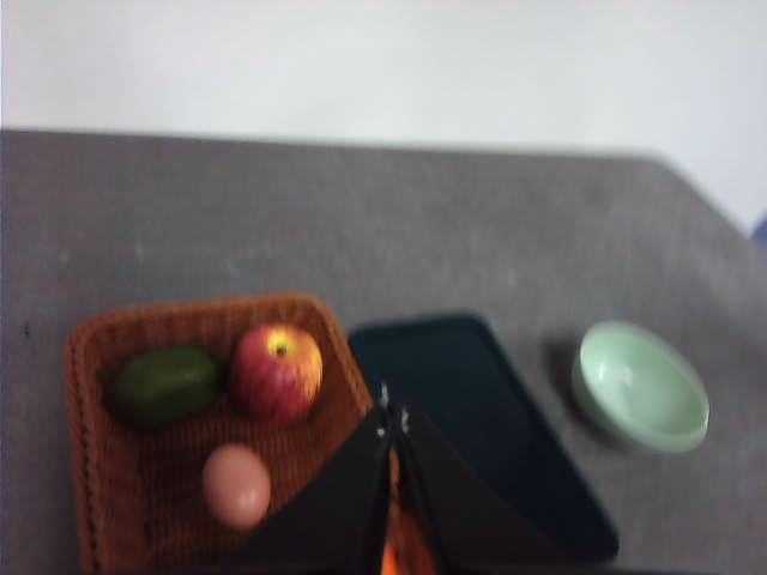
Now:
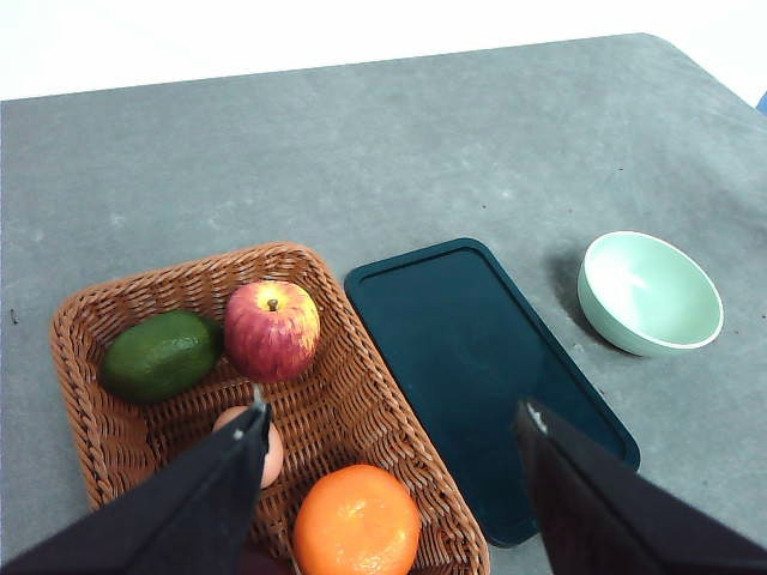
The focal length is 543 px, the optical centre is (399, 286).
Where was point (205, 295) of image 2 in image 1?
[217, 333]
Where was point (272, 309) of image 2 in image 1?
[280, 354]
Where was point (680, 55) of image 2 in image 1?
[681, 176]
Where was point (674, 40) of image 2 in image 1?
[676, 162]
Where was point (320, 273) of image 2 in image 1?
[329, 327]
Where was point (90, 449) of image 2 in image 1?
[86, 466]
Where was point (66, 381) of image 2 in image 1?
[73, 397]
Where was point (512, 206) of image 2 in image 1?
[515, 290]
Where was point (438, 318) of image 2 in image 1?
[434, 385]
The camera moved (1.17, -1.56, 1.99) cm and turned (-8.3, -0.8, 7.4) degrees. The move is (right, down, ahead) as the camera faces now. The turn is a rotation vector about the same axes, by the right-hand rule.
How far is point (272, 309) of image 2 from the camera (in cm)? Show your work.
Match in image 1: (280, 354)
Lens distortion: small
Without the rotation = (280, 354) rotated by (8.3, 0.8, -7.4) degrees = (294, 289)
Shift in x = 294 - 272 = 22 px
Pixels from centre = 294 - 399 = -105 px
Depth = (focal length * move right - pixels from centre * move ahead) / shift = (543 * 1.17 - (-105) * 1.99) / 22 = (635.31 - (-208.95)) / 22 = 844.26 / 22 = 38.4 cm
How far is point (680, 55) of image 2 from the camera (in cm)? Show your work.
Match in image 1: (681, 176)
Lens distortion: small
Without the rotation = (681, 176) rotated by (8.3, 0.8, -7.4) degrees = (681, 51)
Shift in y = 51 - 55 = -4 px, too small to triangulate
Estimated depth: about 100.3 cm
